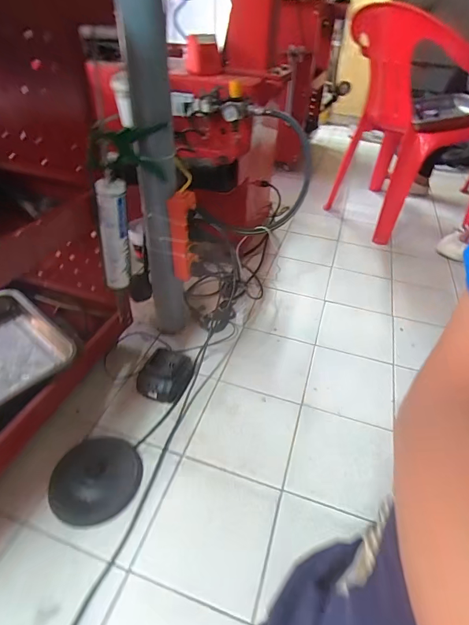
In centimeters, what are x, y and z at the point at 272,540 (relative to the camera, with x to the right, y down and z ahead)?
(6.3, 38.1, 60.2)

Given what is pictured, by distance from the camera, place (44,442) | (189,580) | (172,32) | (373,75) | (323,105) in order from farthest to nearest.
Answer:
(323,105) → (172,32) → (373,75) → (44,442) → (189,580)

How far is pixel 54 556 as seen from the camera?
1.834 ft

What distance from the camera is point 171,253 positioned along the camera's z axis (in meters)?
0.772

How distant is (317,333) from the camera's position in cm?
97.5

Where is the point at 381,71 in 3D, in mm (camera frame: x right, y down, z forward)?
(445, -731, 1090)

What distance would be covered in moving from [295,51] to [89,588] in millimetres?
1808

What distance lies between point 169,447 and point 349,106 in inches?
92.19

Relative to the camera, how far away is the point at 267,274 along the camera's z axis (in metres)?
1.164

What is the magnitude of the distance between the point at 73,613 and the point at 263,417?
17.37 inches

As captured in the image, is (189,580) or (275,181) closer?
(189,580)

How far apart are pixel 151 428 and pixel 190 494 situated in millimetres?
156

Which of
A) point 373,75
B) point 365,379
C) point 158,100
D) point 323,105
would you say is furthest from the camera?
point 323,105

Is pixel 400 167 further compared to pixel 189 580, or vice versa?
pixel 400 167

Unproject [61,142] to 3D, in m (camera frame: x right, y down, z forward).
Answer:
(-0.307, -0.302, 0.639)

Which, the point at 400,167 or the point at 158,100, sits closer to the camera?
the point at 158,100

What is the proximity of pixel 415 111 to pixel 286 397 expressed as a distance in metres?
1.141

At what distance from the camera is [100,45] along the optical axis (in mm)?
931

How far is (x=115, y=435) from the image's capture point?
0.717 m

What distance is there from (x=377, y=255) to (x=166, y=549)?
3.643 ft

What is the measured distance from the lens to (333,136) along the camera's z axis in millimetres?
2546

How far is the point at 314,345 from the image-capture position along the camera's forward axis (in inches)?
37.17

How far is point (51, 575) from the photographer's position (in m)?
0.542
